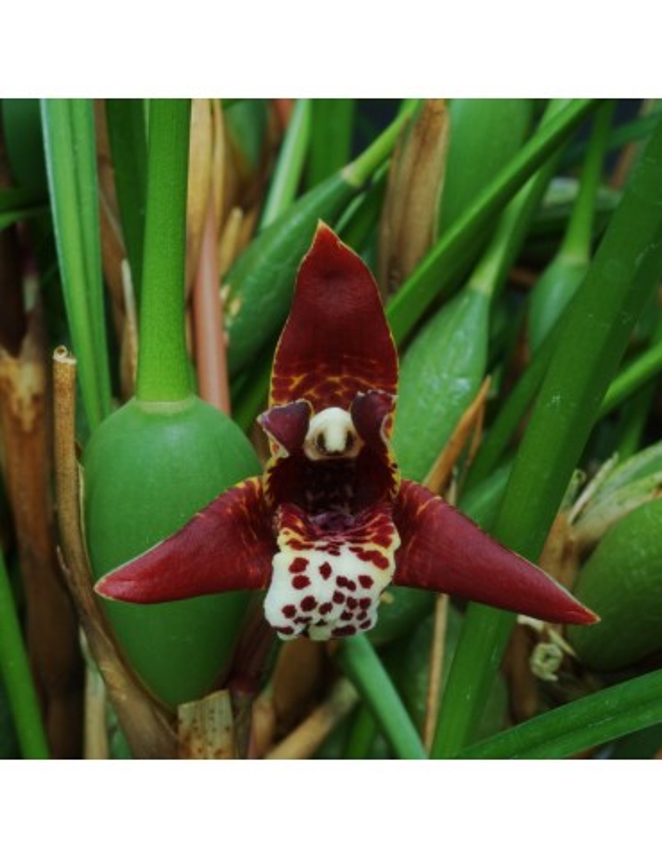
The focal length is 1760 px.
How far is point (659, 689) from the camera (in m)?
0.135
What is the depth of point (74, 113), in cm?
16.0
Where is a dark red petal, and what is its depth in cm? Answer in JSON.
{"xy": [473, 562], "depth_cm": 12.8}
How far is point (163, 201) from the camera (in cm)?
13.9
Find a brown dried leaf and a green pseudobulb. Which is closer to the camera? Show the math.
Brown dried leaf: at (414, 195), depth ~ 18.0 cm
Green pseudobulb: at (152, 508), depth ~ 13.7 cm
Comparison: 13.7 < 18.0
Answer: green pseudobulb
